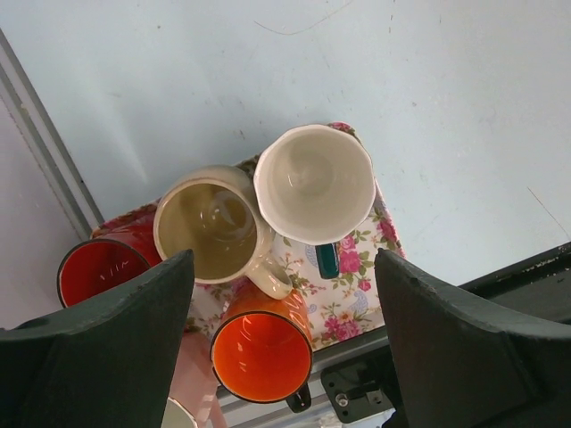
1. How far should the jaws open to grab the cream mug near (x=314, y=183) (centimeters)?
8.1 cm
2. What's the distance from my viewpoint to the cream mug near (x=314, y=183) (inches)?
13.2 in
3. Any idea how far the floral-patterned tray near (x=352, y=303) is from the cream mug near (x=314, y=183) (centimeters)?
13.9 cm
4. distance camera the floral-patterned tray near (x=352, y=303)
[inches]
14.7 in
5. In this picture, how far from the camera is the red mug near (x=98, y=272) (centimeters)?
32.5 cm
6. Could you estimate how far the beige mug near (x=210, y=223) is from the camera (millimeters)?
353 mm
